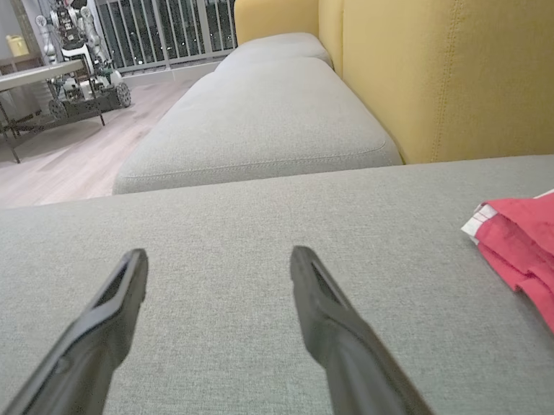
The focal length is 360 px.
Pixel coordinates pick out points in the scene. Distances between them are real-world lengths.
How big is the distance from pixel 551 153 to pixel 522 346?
1.616ft

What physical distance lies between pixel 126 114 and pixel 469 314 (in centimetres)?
293.8

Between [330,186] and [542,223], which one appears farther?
[330,186]

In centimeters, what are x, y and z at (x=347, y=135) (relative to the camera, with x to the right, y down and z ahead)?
(12.4, -13.1, 68.9)

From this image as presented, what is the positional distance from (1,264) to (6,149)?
2551 mm

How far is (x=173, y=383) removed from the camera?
21.3 cm

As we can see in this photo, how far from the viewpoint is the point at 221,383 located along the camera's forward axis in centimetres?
21.2

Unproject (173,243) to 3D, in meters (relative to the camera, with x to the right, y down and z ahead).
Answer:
(-0.103, 0.036, 0.343)

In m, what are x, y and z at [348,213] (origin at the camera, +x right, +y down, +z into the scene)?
(0.069, 0.007, 0.369)

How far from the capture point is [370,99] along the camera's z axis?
37.70 inches

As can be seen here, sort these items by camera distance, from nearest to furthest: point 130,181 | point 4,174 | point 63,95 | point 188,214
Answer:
point 188,214 → point 130,181 → point 4,174 → point 63,95

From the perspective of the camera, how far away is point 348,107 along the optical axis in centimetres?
82.5

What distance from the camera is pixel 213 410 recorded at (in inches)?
7.85

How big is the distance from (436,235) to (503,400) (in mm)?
147

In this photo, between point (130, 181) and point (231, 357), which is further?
point (130, 181)

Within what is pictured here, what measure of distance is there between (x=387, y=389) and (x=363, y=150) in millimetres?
622

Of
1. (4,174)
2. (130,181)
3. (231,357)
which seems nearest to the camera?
(231,357)

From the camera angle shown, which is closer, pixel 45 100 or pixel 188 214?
pixel 188 214

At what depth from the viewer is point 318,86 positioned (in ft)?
3.37

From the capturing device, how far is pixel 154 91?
3449mm

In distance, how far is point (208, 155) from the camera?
669mm

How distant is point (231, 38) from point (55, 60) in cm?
184.6

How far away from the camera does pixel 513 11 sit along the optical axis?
52.2cm
